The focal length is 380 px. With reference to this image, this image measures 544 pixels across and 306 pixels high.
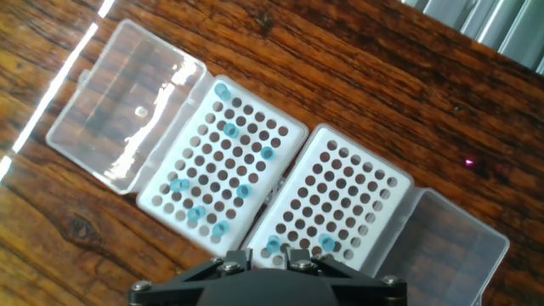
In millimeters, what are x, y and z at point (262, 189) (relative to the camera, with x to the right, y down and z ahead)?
(-9, 30, 288)

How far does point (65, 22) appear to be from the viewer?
0.354m

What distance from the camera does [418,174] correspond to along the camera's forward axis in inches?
13.51

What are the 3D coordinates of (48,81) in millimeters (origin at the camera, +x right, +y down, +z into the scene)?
(-205, -62, 351)

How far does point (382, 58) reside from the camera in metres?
0.350

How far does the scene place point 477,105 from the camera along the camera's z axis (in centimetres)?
34.6

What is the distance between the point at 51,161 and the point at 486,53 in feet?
1.327

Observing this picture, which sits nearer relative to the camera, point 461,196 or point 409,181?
point 409,181

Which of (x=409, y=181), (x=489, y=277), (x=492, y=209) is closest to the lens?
(x=409, y=181)

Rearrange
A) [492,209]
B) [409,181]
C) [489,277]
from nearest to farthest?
1. [409,181]
2. [489,277]
3. [492,209]

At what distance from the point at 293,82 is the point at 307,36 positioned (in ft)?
0.142

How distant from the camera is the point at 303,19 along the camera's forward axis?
13.90 inches

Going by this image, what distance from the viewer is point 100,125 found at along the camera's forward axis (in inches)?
13.53

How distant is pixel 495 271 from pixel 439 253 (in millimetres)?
53

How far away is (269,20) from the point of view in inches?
13.91

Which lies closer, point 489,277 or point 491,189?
point 489,277

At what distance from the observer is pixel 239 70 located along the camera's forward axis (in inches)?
13.82

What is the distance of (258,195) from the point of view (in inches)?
11.31

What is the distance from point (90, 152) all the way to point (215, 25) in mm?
160

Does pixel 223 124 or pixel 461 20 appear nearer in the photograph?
pixel 223 124

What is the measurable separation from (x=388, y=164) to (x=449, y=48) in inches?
5.40

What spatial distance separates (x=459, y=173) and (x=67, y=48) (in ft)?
1.219

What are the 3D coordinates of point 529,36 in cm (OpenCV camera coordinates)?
(23.3, -10.3, 35.0)
